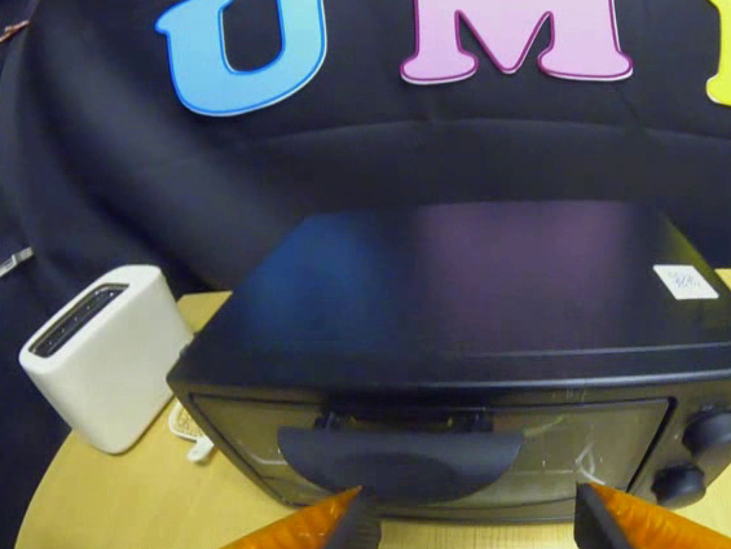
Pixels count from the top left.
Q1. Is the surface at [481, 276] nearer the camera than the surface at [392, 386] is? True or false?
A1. False.

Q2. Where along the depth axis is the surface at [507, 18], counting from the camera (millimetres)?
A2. 542 mm.

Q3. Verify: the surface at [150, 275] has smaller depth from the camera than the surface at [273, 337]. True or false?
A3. False.

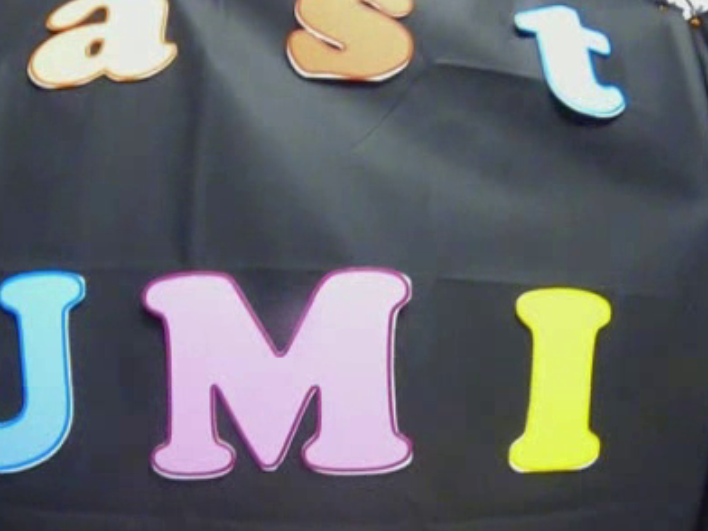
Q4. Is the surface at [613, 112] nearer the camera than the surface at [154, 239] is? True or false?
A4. False.

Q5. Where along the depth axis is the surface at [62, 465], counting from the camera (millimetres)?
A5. 705 mm.

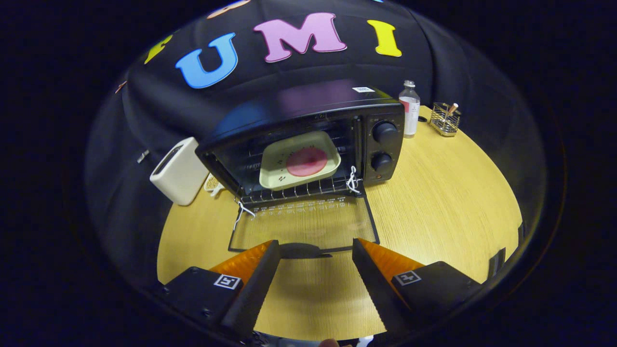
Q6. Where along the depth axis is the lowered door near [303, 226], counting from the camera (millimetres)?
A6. 290 mm.

